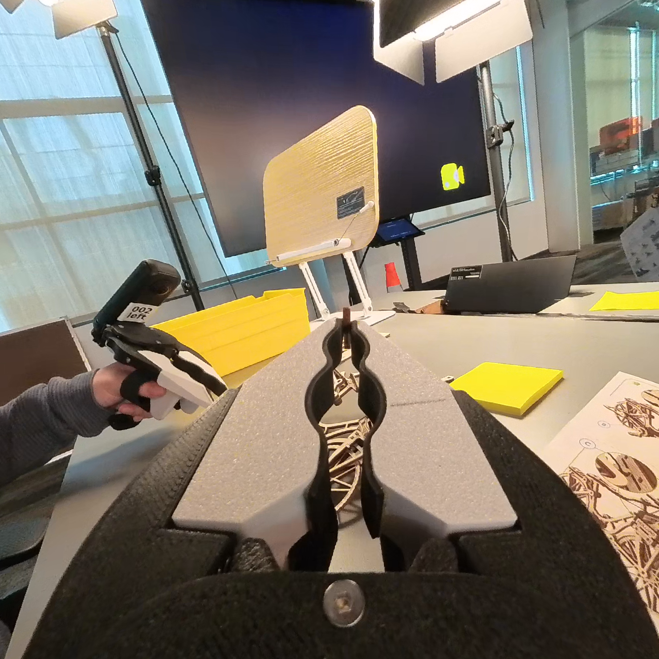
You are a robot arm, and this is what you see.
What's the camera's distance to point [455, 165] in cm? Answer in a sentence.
The z-distance from the camera to point [455, 165] is 211 cm.
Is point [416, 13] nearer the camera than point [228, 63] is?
Yes.
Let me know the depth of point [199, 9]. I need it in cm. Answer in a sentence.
The distance between the lens and point [199, 9] is 149 cm.
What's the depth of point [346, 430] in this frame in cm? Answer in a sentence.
Relative to the camera, point [346, 430] sits at a depth of 28 cm.
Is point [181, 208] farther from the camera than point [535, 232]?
No.
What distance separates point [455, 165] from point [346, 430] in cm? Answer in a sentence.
The actual distance between point [455, 165] and point [346, 430] is close to 222 cm.
